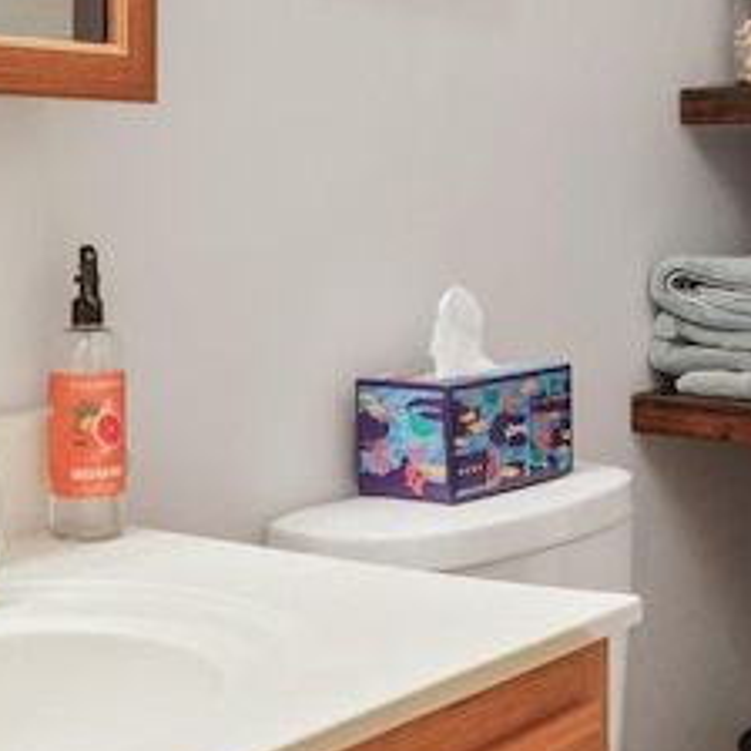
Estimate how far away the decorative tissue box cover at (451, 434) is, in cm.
199.2
